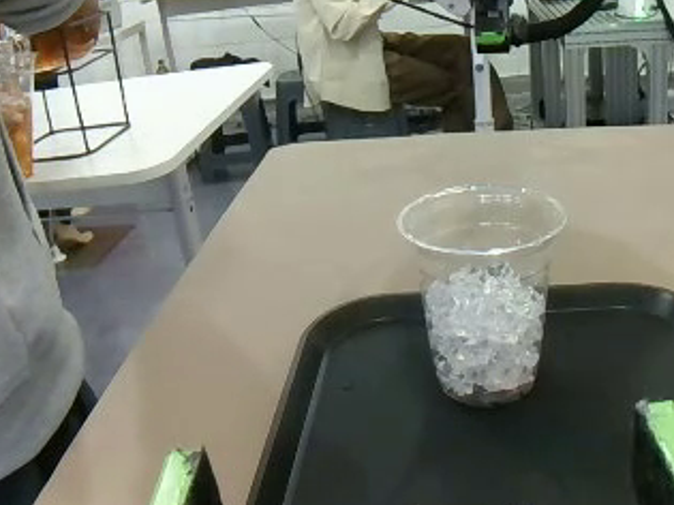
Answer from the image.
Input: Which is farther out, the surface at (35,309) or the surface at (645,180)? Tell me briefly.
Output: Farther: the surface at (645,180)
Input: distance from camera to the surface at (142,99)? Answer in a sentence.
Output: The surface at (142,99) sits about 121 cm away.
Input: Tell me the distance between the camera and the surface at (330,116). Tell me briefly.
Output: Somewhere near 258 cm.
